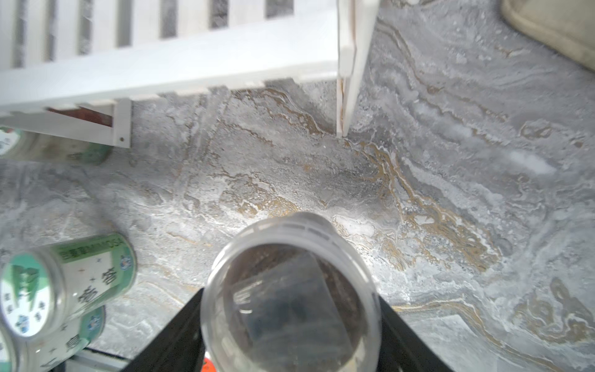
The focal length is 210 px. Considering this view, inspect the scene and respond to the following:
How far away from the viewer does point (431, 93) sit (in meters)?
0.21

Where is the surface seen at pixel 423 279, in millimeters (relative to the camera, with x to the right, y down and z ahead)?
(131, 88, 201)

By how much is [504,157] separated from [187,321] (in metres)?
0.27

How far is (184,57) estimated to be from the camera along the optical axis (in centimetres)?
10.2

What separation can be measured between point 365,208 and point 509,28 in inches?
8.00

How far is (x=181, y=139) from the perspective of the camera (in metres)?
0.27

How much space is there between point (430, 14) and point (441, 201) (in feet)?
0.57

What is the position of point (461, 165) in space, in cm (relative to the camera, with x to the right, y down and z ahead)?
(16.6, -1.4, 19.8)

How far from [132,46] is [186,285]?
0.25m

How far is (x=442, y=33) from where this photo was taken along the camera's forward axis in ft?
0.67

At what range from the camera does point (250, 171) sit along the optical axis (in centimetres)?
24.8

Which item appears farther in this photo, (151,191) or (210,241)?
(151,191)

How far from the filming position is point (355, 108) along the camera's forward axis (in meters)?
0.22

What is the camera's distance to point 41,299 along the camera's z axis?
0.20m

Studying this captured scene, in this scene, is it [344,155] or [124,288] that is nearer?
[344,155]

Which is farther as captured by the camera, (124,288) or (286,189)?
(124,288)

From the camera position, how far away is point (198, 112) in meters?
0.27
